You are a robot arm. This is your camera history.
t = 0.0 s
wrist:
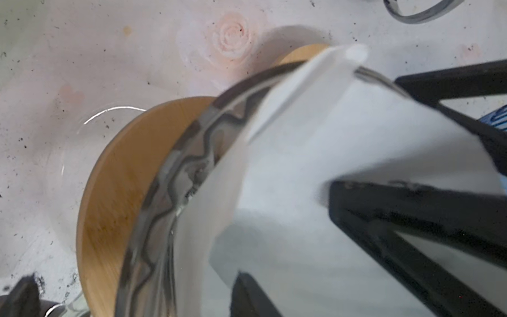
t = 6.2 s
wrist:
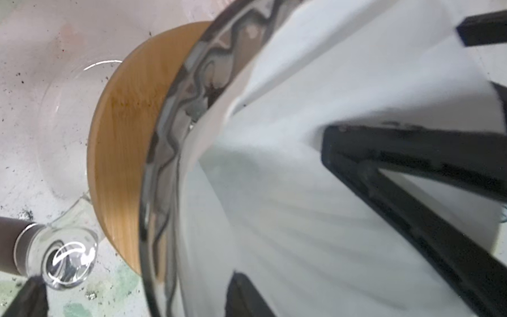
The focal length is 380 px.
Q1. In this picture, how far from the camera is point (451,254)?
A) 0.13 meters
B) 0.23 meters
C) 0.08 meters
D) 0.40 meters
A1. A

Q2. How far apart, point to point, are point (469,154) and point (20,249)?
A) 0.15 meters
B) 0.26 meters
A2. A

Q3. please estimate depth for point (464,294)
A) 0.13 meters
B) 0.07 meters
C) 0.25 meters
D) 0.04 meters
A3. A

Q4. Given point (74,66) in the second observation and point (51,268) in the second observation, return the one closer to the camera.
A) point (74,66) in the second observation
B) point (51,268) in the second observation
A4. B

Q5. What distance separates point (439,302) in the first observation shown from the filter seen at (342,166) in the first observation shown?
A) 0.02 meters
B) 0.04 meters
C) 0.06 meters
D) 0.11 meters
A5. B

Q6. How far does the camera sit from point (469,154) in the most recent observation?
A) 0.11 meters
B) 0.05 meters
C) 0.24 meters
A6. A

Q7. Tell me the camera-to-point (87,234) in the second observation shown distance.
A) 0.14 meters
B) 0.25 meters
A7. A

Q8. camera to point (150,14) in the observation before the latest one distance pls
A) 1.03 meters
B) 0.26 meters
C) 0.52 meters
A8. B

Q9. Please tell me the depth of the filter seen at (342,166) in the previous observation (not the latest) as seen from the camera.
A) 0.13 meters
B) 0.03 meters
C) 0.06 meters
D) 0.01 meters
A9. A

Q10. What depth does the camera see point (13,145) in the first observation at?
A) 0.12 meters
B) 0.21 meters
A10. B

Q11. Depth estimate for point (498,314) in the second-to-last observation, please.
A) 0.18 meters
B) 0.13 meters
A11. B

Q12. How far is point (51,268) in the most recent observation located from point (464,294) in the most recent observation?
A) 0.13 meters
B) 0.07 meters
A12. A

